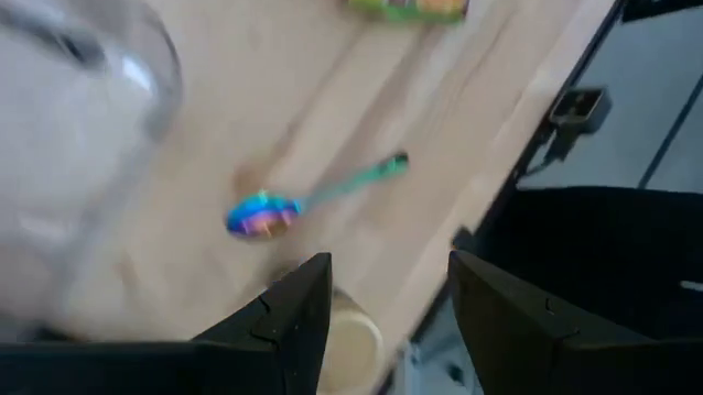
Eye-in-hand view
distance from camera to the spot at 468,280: 9.0 centimeters.
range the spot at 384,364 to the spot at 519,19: 39.4 centimeters.
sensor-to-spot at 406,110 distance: 33.5 centimeters.
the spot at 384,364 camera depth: 36.9 centimeters.
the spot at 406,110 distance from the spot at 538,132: 18.2 centimeters.
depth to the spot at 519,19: 37.9 centimeters.
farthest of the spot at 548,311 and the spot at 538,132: The spot at 538,132.
